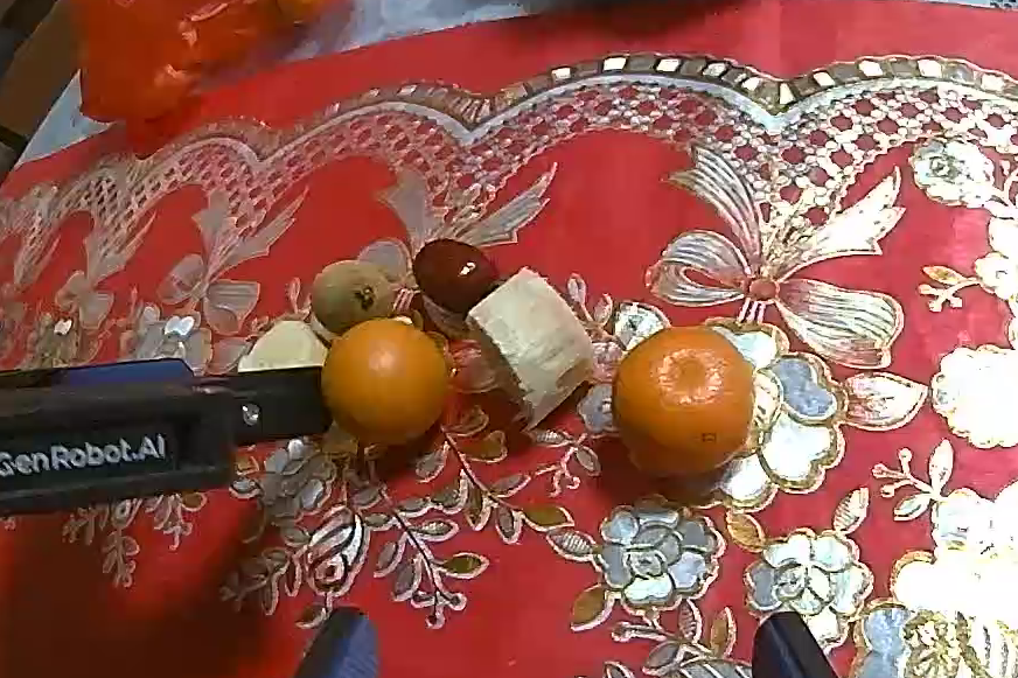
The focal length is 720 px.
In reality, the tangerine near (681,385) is 3.1 cm wide.
